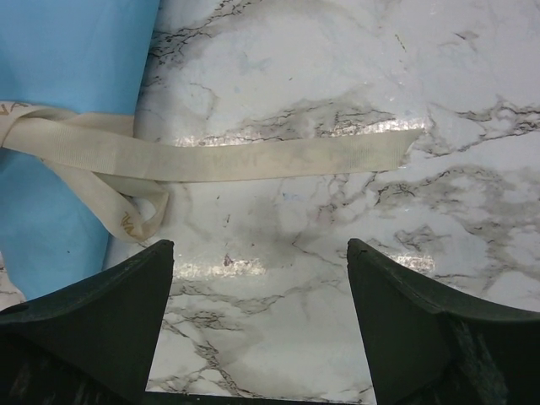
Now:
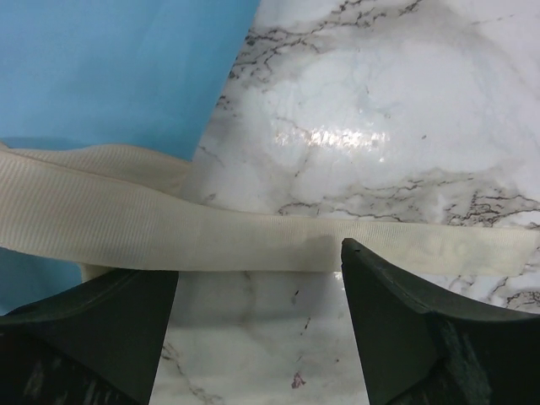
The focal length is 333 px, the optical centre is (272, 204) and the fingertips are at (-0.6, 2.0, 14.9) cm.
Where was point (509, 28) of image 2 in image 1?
out of view
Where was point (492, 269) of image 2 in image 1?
[362, 168]
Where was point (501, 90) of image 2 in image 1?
[344, 35]
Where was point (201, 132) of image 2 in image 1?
[135, 97]
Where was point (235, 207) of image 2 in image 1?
[172, 144]
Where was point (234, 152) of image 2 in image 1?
[168, 110]
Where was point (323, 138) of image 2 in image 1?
[221, 92]
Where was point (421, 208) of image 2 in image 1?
[297, 129]
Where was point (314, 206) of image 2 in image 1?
[221, 137]
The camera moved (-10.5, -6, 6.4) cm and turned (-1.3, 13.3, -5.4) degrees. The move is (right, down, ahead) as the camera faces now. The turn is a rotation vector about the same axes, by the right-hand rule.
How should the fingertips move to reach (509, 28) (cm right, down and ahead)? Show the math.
Same point in image 1: out of view, so can't triangulate
Estimated depth: about 15.7 cm
Right of the camera: about 11.4 cm
Down from the camera: about -8.4 cm
Offset = (right, down, depth) - fingertips = (11.4, -8.4, 15.7) - (-0.6, 2.0, 14.9) = (12.0, -10.4, 0.8) cm
If I closed now, would that point be between the fingertips? no
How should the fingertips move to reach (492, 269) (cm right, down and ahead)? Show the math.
Same point in image 1: (362, 168)
Lens distortion: small
With the camera's turn undone = (362, 168) rotated by (1.3, -13.3, 5.4) degrees = (286, 167)
Shift in x = 286 - 492 = -206 px
Pixels from centre = 286 - 272 = 14 px
Depth = (focal length * move right - pixels from centre * move ahead) / shift = (333 * (-10.5) - 14 * 6.4) / (-206) = (-3496.5 - 89.6) / (-206) = -3586.1 / (-206) = 17.4 cm
Right of the camera: about 11.7 cm
Down from the camera: about 3.5 cm
Offset = (right, down, depth) - fingertips = (11.7, 3.5, 17.4) - (-0.6, 2.0, 14.9) = (12.3, 1.5, 2.5) cm
If I closed now, would that point be between the fingertips? no
